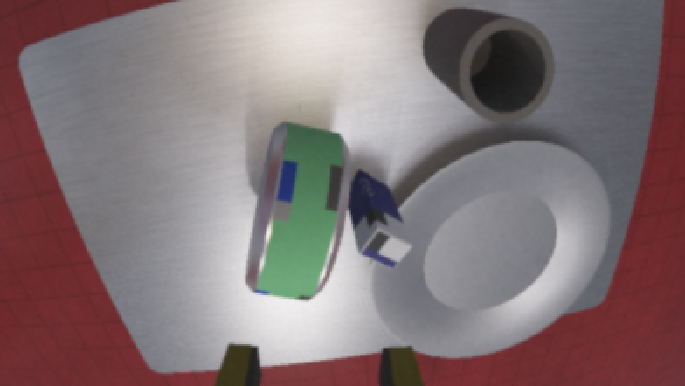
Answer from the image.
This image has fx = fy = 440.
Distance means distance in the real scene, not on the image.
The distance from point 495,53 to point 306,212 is 137 mm.
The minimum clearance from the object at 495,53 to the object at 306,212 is 55 mm.
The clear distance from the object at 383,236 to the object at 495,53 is 67 mm.
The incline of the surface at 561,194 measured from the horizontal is 22°.
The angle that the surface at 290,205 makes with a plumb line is 57°.
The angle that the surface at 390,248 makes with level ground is 1°.
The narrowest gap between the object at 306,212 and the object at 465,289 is 40 mm.
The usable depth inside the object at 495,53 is 57 mm.
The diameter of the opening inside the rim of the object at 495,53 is 37 mm.
